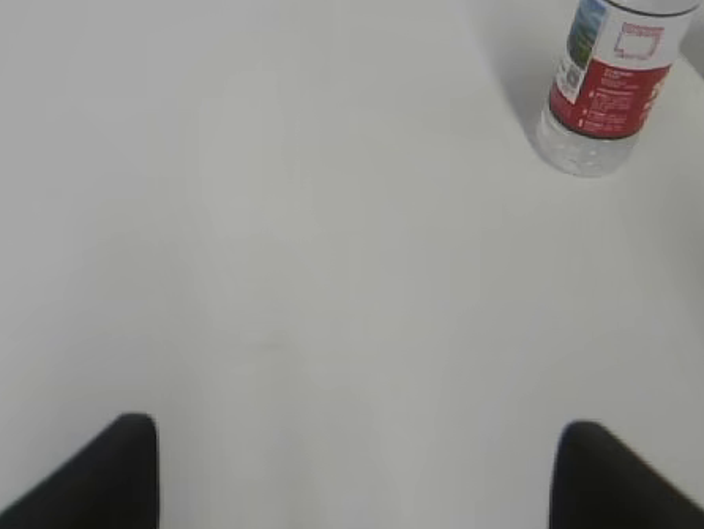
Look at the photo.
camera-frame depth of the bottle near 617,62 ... 42.4 centimeters
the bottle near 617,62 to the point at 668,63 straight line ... 3.2 centimeters
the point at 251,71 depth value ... 54.3 centimeters
